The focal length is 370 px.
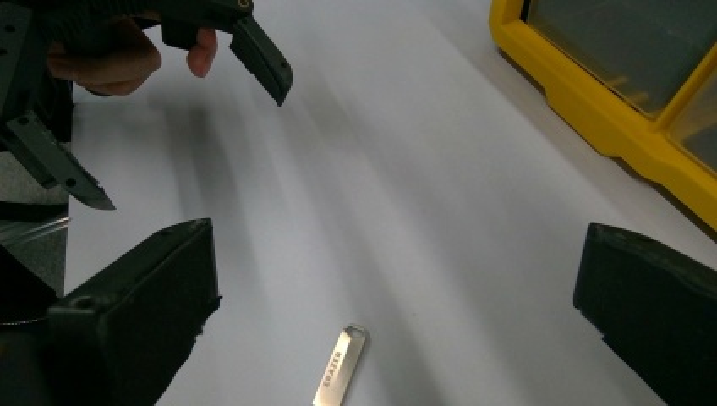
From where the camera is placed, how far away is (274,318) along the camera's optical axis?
18.5 centimetres

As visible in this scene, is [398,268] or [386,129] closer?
[398,268]

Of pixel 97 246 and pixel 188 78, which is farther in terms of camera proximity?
pixel 188 78

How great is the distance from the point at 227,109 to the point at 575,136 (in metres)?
0.24

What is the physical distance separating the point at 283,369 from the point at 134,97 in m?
0.26

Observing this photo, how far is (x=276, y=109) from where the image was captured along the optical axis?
27.5 centimetres

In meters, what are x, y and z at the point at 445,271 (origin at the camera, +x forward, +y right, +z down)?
(0.189, 0.045, 0.035)

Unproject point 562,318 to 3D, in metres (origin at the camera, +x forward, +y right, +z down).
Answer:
(0.169, 0.095, 0.054)

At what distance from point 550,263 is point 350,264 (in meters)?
0.10

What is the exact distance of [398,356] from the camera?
16.8 centimetres

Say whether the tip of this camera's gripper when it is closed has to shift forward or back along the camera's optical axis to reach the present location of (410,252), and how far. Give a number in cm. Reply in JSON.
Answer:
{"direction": "forward", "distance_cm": 8.5}

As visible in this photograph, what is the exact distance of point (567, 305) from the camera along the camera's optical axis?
17.2 cm

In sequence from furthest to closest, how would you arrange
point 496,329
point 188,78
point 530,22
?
point 188,78
point 530,22
point 496,329

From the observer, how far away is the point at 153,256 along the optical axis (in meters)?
0.07

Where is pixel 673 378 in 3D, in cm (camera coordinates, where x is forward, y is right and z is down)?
(6.7, 5.8, 3.2)

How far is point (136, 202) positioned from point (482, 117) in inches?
9.28

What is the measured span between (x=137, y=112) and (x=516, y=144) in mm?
283

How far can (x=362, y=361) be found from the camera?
6.65 inches

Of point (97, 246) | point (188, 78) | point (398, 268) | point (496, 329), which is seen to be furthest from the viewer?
point (188, 78)

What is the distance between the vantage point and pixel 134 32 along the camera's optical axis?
20.0 cm

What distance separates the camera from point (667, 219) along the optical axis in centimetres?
19.1

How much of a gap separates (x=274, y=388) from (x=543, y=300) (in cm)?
13.2

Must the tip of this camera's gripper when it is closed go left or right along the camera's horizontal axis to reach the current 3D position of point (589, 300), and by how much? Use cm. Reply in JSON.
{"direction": "right", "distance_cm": 4.5}

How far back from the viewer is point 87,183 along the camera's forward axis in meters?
0.14

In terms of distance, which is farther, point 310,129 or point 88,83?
point 310,129

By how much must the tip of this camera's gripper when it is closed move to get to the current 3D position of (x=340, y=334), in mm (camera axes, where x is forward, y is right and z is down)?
(62, -17, 56)

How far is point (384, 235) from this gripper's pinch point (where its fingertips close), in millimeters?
93
